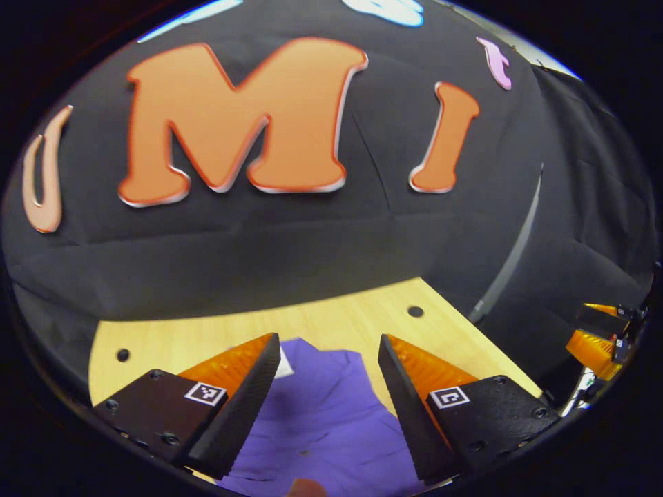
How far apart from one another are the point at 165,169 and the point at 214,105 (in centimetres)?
13.4

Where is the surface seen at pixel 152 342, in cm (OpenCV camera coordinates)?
(-48.6, 28.6, 39.7)

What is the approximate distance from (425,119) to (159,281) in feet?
2.156

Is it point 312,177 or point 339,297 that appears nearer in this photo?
point 312,177

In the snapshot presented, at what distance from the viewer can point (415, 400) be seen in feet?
0.230

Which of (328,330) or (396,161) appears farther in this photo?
(328,330)

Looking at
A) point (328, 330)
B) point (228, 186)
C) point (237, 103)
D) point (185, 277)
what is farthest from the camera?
point (328, 330)

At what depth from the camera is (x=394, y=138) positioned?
0.329m

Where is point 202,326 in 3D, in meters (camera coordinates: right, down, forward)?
(-0.352, 0.237, 0.492)

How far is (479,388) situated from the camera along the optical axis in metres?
0.060

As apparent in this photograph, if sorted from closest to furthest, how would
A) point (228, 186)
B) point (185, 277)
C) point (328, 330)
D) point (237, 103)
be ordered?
point (237, 103) → point (228, 186) → point (185, 277) → point (328, 330)

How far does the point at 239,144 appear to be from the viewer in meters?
0.274

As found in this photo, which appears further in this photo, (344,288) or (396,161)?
(344,288)

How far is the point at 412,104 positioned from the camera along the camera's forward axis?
28.6 cm

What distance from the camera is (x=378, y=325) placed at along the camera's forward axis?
560mm

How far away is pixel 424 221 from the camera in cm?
49.8

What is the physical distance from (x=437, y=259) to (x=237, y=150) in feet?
2.100

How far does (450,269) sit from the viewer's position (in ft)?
2.326

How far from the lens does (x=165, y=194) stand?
0.275m

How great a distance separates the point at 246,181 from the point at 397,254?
0.415 metres

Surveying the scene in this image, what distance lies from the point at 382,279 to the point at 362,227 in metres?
0.240

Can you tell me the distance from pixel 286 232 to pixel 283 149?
182 mm

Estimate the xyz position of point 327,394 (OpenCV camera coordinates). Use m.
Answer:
(-0.007, 0.337, 0.359)
